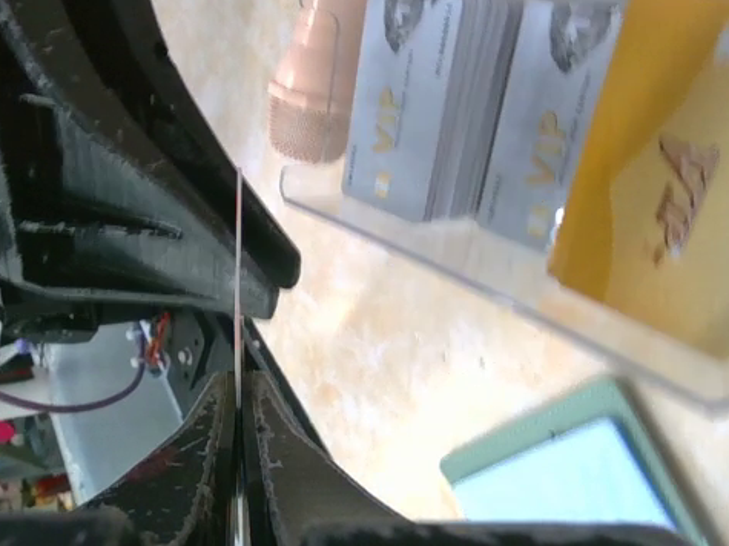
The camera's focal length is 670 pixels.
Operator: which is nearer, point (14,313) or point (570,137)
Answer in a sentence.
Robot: From the camera's viewpoint, the closer of point (14,313) and point (570,137) is point (570,137).
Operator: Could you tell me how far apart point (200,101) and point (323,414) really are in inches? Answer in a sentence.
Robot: The direct distance between point (200,101) and point (323,414) works out to 10.0 in.
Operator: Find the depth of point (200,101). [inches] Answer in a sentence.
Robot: Measured from the camera, point (200,101) is 19.5 in away.
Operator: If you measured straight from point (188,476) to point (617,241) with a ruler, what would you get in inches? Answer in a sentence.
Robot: The estimated distance from point (617,241) to point (188,476) is 6.1 in.
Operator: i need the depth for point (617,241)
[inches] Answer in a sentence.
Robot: The distance from the camera to point (617,241) is 8.0 in.
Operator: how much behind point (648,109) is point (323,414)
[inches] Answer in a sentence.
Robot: The depth of point (323,414) exceeds that of point (648,109) by 8.2 in.
